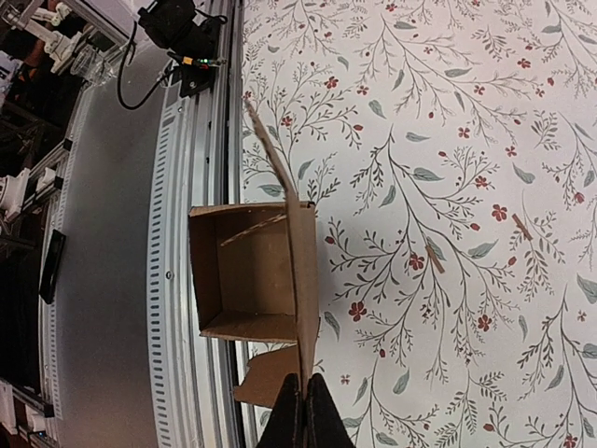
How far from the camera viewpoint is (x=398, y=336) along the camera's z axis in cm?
27.5

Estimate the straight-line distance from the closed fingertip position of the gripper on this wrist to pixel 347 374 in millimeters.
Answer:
217

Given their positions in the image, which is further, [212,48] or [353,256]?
[212,48]

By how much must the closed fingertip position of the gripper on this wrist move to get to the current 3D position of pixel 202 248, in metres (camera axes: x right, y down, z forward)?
(-0.084, -0.030, 0.169)

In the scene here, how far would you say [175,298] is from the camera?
1.275 ft

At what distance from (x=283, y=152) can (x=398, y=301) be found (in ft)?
0.72

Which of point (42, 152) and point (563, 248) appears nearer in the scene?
point (563, 248)

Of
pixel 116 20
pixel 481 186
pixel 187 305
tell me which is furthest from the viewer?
pixel 116 20

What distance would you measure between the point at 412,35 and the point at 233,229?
337 millimetres

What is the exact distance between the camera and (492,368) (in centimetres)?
23.1

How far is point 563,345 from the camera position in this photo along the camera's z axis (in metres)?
0.21

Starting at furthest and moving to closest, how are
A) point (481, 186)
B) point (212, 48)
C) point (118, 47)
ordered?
point (118, 47), point (212, 48), point (481, 186)

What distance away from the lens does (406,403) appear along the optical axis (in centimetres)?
25.4

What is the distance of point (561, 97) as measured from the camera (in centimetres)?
25.7

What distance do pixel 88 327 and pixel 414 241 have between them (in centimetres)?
54.2

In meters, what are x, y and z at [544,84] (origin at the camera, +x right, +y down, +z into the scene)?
(0.282, -0.159, 0.269)

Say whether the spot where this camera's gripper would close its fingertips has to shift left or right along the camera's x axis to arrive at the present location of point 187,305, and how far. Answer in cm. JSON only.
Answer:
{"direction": "left", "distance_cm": 14.4}

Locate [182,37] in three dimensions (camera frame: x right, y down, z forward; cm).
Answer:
(-19.6, -30.7, 44.4)

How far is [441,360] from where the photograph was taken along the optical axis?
25.3cm

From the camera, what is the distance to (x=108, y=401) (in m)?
0.40

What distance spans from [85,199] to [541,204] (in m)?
0.75

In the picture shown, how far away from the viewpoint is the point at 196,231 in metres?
0.25

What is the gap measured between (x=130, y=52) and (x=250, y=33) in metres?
0.40

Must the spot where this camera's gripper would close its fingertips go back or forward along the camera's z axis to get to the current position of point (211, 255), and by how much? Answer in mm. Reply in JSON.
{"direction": "forward", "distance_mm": 181}

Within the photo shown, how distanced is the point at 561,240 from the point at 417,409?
210mm

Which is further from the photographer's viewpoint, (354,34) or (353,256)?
(354,34)

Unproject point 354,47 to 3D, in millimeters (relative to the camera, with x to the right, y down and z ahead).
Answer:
(74, -238, 385)
